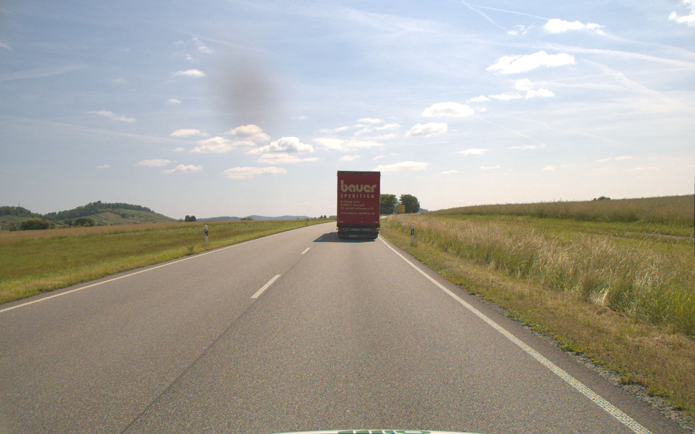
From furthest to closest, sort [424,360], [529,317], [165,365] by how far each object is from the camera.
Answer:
[529,317]
[424,360]
[165,365]

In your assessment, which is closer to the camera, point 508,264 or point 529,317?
point 529,317

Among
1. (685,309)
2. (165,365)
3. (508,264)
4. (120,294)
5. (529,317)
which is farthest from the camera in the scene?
(508,264)

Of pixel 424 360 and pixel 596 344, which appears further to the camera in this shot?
pixel 596 344

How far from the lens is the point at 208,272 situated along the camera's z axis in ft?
50.9

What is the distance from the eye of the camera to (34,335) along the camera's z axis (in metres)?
7.44

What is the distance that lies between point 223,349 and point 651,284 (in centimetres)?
680

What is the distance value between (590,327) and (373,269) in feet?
28.7

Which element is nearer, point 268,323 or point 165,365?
point 165,365

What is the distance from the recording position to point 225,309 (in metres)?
9.33

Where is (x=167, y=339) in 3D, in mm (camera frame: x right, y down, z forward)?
(-2266, 1457, 7120)

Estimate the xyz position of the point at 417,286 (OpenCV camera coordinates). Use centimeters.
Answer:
(139, 151, 1274)

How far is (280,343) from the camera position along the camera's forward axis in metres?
6.91

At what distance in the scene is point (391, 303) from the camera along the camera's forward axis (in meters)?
10.1

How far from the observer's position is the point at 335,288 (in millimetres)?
12064

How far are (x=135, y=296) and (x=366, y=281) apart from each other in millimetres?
5011

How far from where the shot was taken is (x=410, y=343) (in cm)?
701

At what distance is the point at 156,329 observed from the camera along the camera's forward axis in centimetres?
783

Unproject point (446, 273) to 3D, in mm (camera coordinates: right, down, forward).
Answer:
(2442, 1506, 15308)

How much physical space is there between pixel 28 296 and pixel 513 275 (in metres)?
11.1

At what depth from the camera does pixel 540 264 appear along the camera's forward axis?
45.7 ft

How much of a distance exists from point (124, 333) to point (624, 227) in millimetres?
24258

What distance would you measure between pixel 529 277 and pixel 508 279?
1.71 ft
